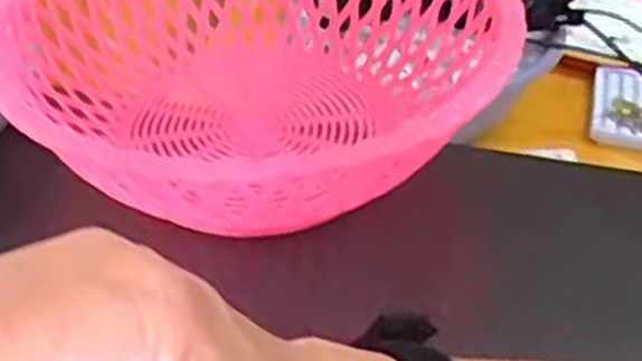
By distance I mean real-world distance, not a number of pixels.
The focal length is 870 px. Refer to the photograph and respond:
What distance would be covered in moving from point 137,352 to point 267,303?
1.187ft

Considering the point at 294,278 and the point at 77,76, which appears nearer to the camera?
the point at 294,278

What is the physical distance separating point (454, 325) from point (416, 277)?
36 mm

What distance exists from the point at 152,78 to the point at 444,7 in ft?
0.684

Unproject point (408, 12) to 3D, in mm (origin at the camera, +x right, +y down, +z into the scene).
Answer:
(60, -115, 602)

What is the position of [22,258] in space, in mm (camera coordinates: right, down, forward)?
(-59, 16, 167)

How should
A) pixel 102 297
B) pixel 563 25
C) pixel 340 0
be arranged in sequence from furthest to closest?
pixel 563 25
pixel 340 0
pixel 102 297

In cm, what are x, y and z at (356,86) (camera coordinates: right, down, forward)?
(2.4, -6.5, 60.4)

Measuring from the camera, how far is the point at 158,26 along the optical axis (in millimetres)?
623

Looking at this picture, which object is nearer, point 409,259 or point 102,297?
point 102,297

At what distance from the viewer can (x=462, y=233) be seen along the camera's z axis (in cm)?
52.3

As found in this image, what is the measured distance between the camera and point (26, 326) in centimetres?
14.3

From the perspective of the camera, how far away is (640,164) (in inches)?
39.35

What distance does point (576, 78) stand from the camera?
1085 millimetres

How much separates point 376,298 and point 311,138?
0.379 ft

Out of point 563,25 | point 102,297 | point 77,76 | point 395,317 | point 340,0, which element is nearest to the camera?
point 102,297

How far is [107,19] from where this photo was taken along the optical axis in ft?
1.962

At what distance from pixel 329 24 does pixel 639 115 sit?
49.7cm

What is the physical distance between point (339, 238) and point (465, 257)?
3.03 inches

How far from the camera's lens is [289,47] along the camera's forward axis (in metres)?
0.648

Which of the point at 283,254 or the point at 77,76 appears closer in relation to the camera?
the point at 283,254

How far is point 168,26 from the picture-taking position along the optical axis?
628mm

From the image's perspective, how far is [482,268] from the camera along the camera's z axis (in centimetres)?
52.6
